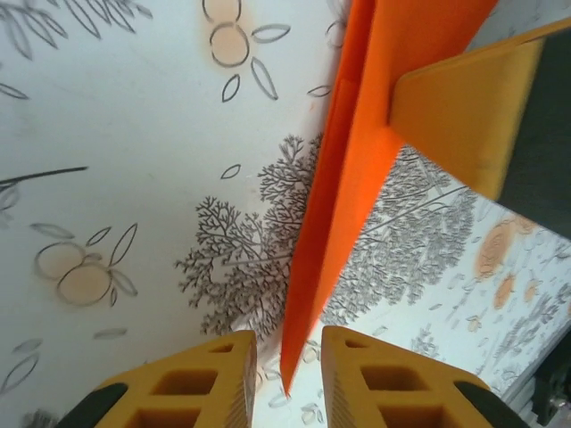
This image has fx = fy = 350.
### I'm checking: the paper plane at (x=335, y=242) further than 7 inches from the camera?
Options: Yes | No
No

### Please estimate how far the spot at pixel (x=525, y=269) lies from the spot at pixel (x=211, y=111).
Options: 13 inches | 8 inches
8 inches

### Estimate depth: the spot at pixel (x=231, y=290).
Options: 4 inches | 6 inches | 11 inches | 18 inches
4 inches

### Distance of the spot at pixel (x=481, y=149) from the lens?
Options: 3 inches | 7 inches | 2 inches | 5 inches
3 inches

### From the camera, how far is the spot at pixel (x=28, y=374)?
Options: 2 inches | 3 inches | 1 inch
3 inches

